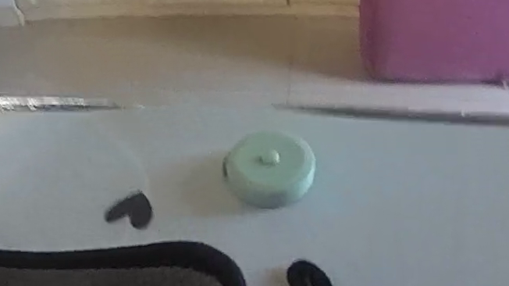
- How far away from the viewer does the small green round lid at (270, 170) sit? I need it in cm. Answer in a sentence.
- The small green round lid at (270, 170) has a depth from the camera of 32.7 cm.
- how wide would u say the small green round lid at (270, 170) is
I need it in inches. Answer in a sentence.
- To grasp the small green round lid at (270, 170), the gripper must open about 2.0 in.
